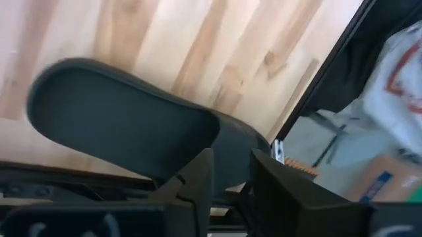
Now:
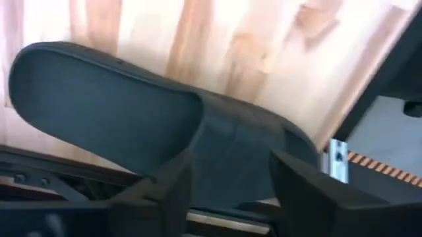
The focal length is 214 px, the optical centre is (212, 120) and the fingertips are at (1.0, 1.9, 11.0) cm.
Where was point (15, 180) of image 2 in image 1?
[5, 195]
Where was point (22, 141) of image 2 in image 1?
[11, 153]
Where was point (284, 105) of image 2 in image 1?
[250, 116]
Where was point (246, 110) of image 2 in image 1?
[236, 122]
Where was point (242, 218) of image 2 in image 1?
[216, 204]
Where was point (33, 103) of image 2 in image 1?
[54, 114]
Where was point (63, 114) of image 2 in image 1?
[81, 125]
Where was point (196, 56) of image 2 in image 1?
[196, 79]
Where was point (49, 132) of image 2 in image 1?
[62, 142]
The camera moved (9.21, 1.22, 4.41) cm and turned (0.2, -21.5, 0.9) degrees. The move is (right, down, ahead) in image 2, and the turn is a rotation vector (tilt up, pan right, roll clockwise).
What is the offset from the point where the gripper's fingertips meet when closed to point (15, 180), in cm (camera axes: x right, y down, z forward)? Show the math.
Same point in image 1: (5, 195)
Lens distortion: small
Corrected for the turn = (5, 195) rotated by (-0.2, 21.5, -0.9) degrees = (124, 181)
Parallax in x = 124 - 15 = 109 px
Pixels from centre = 124 - 212 = -88 px
Depth = (focal length * move right - pixels from centre * move ahead) / parallax = (214 * 9.21 - (-88) * 4.41) / 109 = (1970.94 - (-388.08)) / 109 = 2359.02 / 109 = 21.6 cm
Right of the camera: about -20.2 cm
Down from the camera: about 6.2 cm
From the fingertips = (right, down, depth) - fingertips = (-20.2, 6.2, 21.6) - (1.0, 1.9, 11.0) = (-21.2, 4.3, 10.6) cm
Between the fingers? no
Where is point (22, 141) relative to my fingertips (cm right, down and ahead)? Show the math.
Same point in image 1: (11, 153)
Lens distortion: small
Corrected for the turn = (11, 153) rotated by (-0.2, 21.5, -0.9) degrees = (127, 149)
Parallax in x = 127 - 22 = 105 px
Pixels from centre = 127 - 212 = -85 px
Depth = (focal length * move right - pixels from centre * move ahead) / parallax = (214 * 9.21 - (-85) * 4.41) / 105 = (1970.94 - (-374.85)) / 105 = 2345.79 / 105 = 22.3 cm
Right of the camera: about -20.1 cm
Down from the camera: about 2.2 cm
From the fingertips = (right, down, depth) - fingertips = (-20.1, 2.2, 22.3) - (1.0, 1.9, 11.0) = (-21.1, 0.3, 11.3) cm
Between the fingers? no
